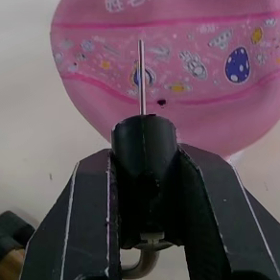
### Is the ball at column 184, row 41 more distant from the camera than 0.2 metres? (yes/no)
Yes.

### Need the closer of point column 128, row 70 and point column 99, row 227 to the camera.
Point column 99, row 227.

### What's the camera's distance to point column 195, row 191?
0.079 metres.

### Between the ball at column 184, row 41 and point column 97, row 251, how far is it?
0.229 metres.

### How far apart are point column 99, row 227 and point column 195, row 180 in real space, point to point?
0.025 metres.

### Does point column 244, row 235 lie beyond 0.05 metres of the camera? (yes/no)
Yes.

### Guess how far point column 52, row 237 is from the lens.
0.064 metres.

